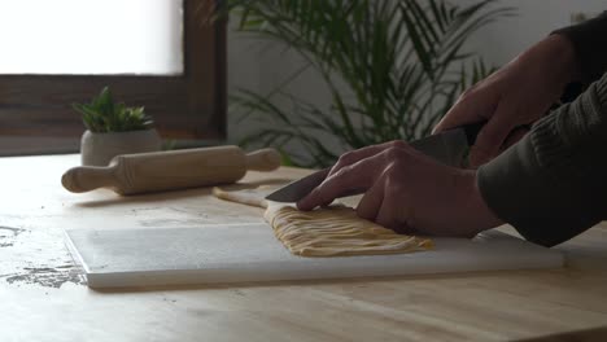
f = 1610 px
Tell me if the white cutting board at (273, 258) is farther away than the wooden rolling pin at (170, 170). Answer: nope
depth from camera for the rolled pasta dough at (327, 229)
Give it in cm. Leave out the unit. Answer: 146.8
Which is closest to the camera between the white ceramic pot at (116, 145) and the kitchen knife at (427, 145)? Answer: kitchen knife
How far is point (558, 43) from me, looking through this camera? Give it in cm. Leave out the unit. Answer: 163.4
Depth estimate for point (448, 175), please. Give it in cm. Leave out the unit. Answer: 145.5
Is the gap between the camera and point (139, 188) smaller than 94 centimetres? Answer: nope
